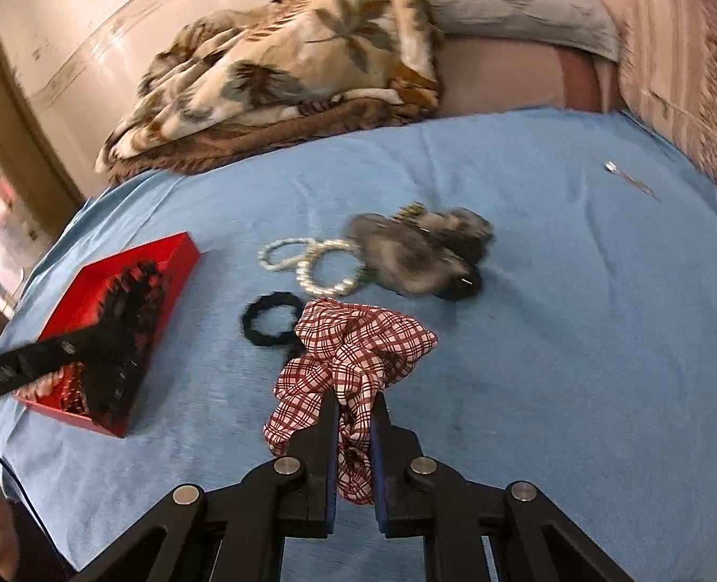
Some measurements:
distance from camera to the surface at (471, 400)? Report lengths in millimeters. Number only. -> 177
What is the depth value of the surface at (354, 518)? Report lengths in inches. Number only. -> 5.6
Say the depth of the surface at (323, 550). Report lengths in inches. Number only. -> 5.2
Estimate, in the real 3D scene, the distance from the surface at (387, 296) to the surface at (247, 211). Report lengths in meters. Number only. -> 0.249
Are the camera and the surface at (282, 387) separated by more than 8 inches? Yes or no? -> No
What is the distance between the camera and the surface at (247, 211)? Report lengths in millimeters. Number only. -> 402
